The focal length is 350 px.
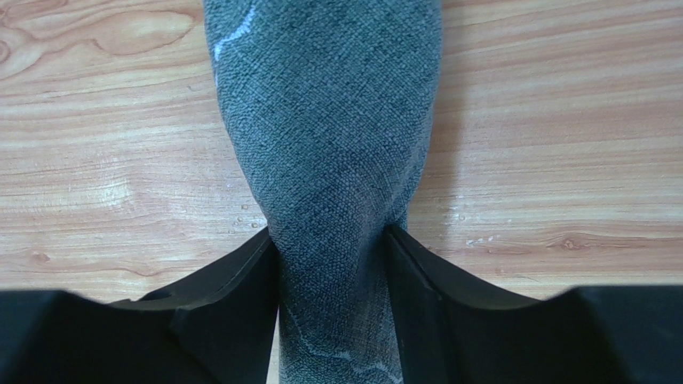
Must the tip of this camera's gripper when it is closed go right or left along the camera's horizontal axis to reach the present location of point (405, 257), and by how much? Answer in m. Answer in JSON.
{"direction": "right", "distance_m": 0.021}

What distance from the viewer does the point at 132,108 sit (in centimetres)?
14.7

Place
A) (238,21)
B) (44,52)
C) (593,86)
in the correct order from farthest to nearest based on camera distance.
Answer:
(44,52) > (593,86) > (238,21)

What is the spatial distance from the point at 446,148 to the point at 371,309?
7.0 centimetres

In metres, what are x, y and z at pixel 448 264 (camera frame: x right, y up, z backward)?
(0.031, -0.020, -0.095)

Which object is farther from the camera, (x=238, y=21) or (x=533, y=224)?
(x=533, y=224)

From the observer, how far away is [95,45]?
139 millimetres

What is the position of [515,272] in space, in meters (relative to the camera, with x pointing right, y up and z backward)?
(0.080, -0.037, -0.153)

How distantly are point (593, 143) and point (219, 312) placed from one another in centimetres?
14.2

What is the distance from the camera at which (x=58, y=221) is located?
0.174 meters

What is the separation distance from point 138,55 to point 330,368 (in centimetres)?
14.5

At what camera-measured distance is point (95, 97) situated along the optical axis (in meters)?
0.147

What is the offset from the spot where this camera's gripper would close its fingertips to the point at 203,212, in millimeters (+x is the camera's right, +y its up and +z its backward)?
(-62, 7, -12)

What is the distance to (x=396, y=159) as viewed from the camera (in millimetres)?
114

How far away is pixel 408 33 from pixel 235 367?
0.335 feet

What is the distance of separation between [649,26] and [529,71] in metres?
0.038

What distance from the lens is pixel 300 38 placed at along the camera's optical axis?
0.321 ft

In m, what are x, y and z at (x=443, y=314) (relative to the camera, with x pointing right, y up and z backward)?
(0.020, -0.024, -0.066)

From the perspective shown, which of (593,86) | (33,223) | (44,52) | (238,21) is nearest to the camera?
(238,21)

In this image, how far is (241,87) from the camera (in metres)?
0.103

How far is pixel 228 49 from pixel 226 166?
62 mm

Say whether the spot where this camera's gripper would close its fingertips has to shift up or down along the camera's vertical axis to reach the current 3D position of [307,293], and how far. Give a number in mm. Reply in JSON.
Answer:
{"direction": "down", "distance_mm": 19}

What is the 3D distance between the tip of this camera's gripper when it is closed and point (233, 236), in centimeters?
5.1

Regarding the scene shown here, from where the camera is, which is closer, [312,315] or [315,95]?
[315,95]

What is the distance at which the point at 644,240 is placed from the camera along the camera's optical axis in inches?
5.54

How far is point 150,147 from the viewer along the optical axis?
0.153 metres

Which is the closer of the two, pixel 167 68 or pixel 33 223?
pixel 167 68
